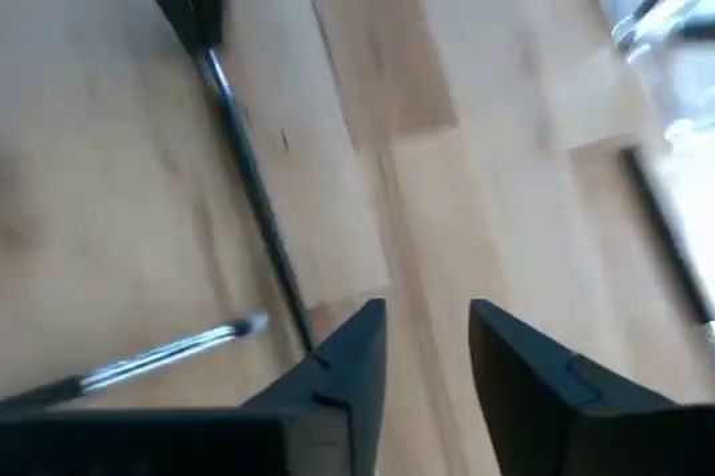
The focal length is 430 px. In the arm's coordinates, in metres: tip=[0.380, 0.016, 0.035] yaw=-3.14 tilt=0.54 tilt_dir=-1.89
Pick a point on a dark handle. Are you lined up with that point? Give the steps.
Dark handle: pixel (59, 392)
Going straight down, the gripper lands at: (397, 312)
Offset right in the picture ≈ -0.103 m
Offset up in the picture ≈ -0.024 m
Picture right, in the arm's axes = (cos(yaw), sin(yaw)) = (cos(-3.14), sin(-3.14)) = (-1.000, -0.002)
Picture up, in the arm's axes = (-sin(yaw), cos(yaw)) = (0.002, -1.000)
Move = offset right × picture right + offset up × picture up = -0.103 × (-1.000, -0.002) + (-0.024) × (0.002, -1.000) = (0.103, 0.024) m
New position = tip + move = (0.380, 0.016) + (0.103, 0.024) = (0.483, 0.040) m
Length of the move = √(0.103² + 0.024²) = 0.106 m
Lined up (within 0.02 m)? 0.106 ≥ 0.02, so no
